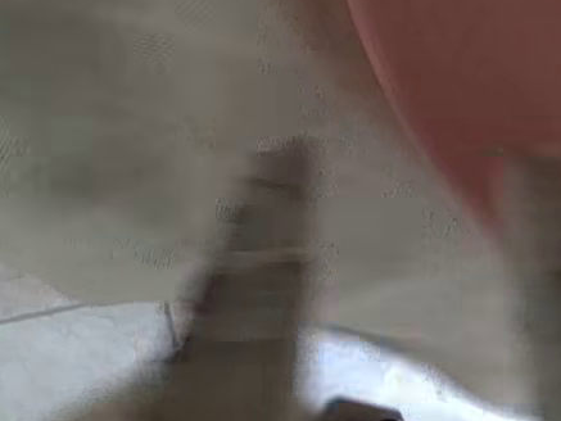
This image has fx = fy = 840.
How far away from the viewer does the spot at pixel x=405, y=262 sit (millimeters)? I'd say 171 mm.
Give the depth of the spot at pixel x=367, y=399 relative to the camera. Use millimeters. It's roughly 670 mm from the lens.
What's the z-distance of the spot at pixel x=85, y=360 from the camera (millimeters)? The spot at pixel x=85, y=360 sits about 623 mm away.
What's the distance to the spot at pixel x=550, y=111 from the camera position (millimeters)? It's roughly 166 mm from the lens.
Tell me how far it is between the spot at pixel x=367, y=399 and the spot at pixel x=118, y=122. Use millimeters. Somewhere around 554 mm.
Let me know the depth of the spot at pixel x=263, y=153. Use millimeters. 156 mm or so.
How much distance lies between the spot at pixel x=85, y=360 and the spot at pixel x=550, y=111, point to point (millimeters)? Estimated: 514 mm.
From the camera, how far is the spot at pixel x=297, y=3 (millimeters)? It's 148 mm away.
